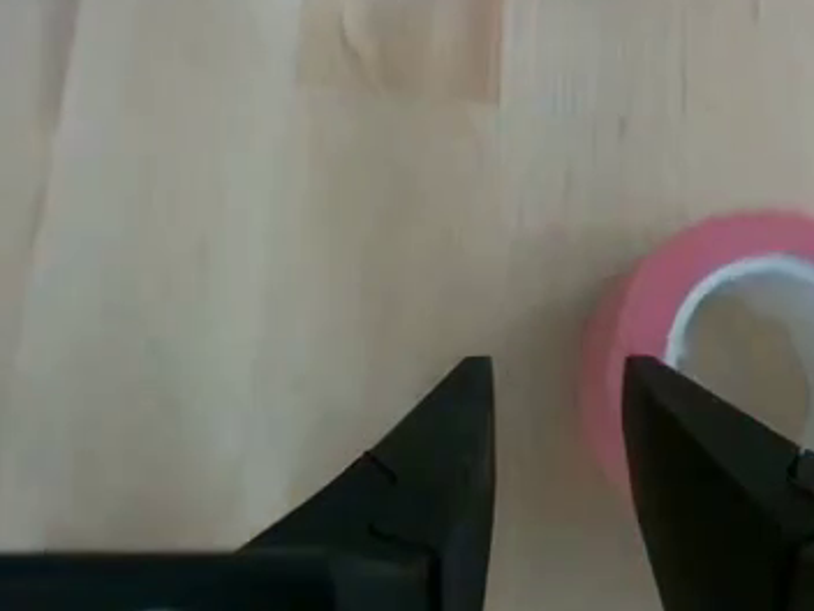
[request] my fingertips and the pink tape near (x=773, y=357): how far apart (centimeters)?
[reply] about 6.4 centimeters
